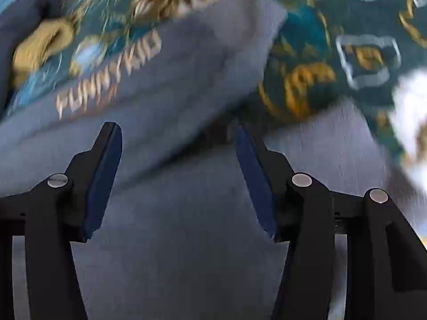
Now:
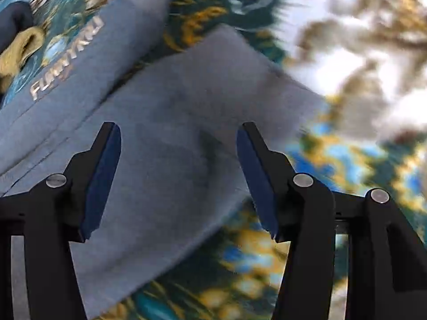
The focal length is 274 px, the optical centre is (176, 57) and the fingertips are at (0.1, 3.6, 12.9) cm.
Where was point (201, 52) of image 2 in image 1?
[320, 131]
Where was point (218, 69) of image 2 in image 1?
[338, 156]
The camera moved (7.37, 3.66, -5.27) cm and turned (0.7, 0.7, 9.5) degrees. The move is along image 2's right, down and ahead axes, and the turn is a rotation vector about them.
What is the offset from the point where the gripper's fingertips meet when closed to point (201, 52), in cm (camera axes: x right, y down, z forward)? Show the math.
Match in image 1: (320, 131)
Lens distortion: too large to triangulate
Depth by eye ≈ 20.2 cm
Right of the camera = (x − centre x) × depth / focal length = (201 − 176) × 20.2 / 274 = 1.8 cm
Down from the camera = (y − centre y) × depth / focal length = (52 − 57) × 20.2 / 274 = -0.4 cm
Offset = (right, down, depth) − fingertips = (1.8, -0.4, 20.2) − (0.1, 3.6, 12.9) = (1.7, -4.0, 7.3) cm
Would closing now pinch that exact spot? no
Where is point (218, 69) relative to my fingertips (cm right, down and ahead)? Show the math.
Match in image 1: (338, 156)
Lens distortion: too large to triangulate
Depth by eye ≈ 18.8 cm
Right of the camera = (x − centre x) × depth / focal length = (218 − 176) × 18.8 / 274 = 2.9 cm
Down from the camera = (y − centre y) × depth / focal length = (69 − 57) × 18.8 / 274 = 0.8 cm
Offset = (right, down, depth) − fingertips = (2.9, 0.8, 18.8) − (0.1, 3.6, 12.9) = (2.8, -2.8, 5.9) cm
Would closing now pinch that exact spot? no
